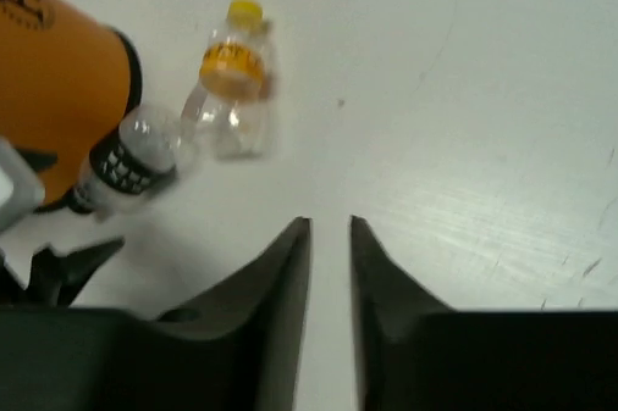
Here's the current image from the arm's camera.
Looking at this picture, how long is the bottle at (224,107), in mm? Format: JSON
=> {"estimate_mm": 145}
How wide does the bottle at (224,107) measure, in mm? Format: JSON
=> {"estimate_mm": 57}
